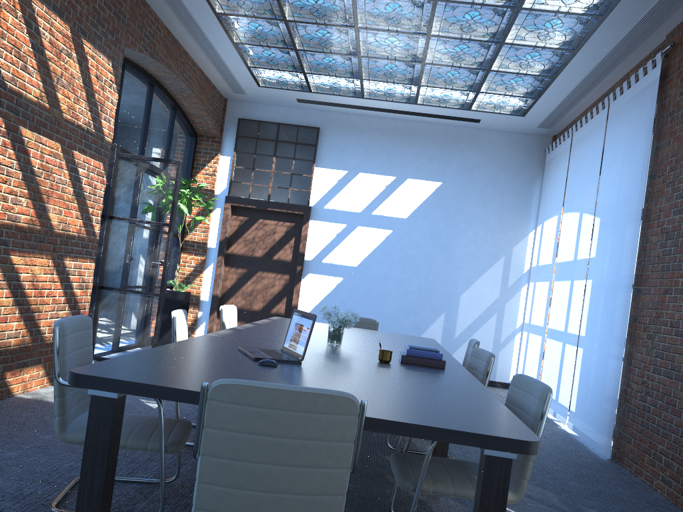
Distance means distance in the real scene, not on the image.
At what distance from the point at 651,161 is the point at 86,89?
523 centimetres

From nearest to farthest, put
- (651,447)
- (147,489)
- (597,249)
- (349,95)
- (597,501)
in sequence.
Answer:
1. (147,489)
2. (597,501)
3. (651,447)
4. (597,249)
5. (349,95)

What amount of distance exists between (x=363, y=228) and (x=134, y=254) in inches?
148

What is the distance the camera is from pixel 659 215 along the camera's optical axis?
5.18 m

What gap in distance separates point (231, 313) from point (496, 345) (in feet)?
16.1

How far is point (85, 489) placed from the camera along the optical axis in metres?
2.31

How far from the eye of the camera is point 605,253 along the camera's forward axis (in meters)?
6.14

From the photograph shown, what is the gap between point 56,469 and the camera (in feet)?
11.2

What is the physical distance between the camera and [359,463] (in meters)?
4.30

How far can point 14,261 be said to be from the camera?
4.63 metres

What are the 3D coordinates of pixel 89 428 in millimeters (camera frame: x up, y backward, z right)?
(-582, -2311, -984)

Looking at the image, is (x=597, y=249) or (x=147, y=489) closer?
(x=147, y=489)

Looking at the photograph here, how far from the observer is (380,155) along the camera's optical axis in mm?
9414

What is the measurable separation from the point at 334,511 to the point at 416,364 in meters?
1.96

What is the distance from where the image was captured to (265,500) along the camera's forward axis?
197cm

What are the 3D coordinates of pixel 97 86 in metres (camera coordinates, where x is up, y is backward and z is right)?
(1.81, -5.52, -2.28)

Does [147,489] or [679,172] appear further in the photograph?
[679,172]

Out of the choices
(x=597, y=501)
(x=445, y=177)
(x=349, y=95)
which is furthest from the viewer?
(x=445, y=177)

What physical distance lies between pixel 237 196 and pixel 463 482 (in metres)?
7.39

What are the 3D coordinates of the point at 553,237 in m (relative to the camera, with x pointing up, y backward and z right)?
(0.58, -8.15, 2.92)

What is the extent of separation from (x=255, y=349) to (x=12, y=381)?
2581mm

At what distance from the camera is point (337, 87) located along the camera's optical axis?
834 centimetres

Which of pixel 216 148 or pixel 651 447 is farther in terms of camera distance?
pixel 216 148
